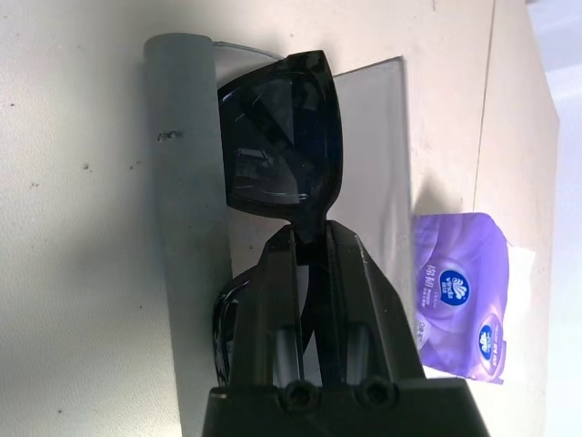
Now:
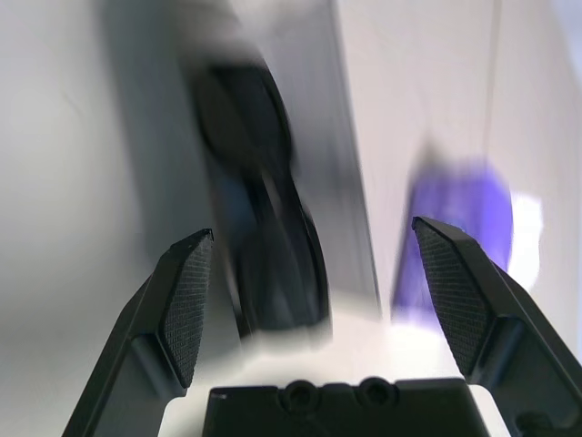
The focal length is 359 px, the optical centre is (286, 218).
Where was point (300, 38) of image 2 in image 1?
hidden
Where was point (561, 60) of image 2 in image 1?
[544, 90]
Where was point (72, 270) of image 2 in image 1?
[74, 340]
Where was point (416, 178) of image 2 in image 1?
[416, 215]
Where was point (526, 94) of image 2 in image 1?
[514, 124]
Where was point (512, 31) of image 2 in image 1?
[504, 64]
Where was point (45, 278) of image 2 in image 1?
[45, 351]
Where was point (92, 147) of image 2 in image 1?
[101, 203]
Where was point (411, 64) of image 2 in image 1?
[415, 99]
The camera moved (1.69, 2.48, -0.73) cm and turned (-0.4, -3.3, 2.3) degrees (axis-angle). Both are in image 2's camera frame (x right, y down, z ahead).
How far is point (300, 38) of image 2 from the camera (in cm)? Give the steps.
Match in image 1: hidden, so can't triangulate
Depth: about 22.2 cm
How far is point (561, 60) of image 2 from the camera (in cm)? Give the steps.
Match in image 1: (544, 90)
Lens distortion: small
With the camera's turn undone = (544, 90) rotated by (0.4, 3.3, -2.3) degrees = (572, 70)
Parallax in x = 572 - 561 = 11 px
Pixels from centre = 572 - 286 = 286 px
Depth = (focal length * move right - pixels from centre * move ahead) / parallax = (359 * 1.69 - 286 * (-0.73)) / 11 = (606.71 - (-208.78)) / 11 = 815.49 / 11 = 74.1 cm
